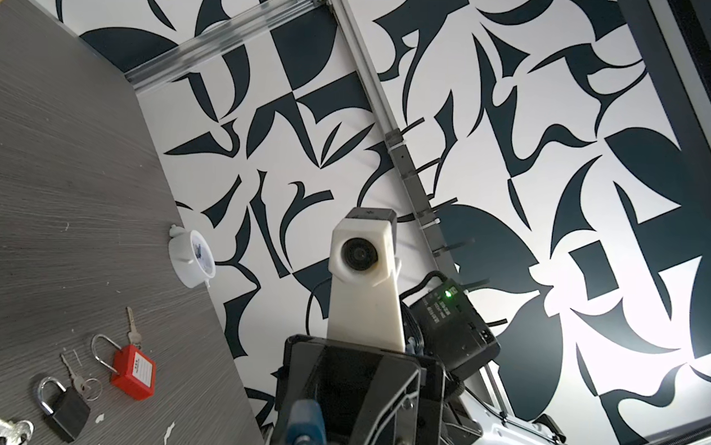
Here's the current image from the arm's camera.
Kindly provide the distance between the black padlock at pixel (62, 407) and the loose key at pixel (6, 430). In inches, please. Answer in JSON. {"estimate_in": 1.7}
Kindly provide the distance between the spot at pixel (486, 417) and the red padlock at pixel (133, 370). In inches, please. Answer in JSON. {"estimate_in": 14.2}
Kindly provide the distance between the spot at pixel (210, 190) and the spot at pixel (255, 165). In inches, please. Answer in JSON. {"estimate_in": 4.2}
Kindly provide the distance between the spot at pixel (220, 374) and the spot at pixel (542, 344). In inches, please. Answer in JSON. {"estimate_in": 24.0}
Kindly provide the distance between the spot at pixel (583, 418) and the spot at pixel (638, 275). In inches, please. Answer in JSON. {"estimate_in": 10.8}
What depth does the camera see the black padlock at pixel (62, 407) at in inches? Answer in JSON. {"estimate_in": 10.4}
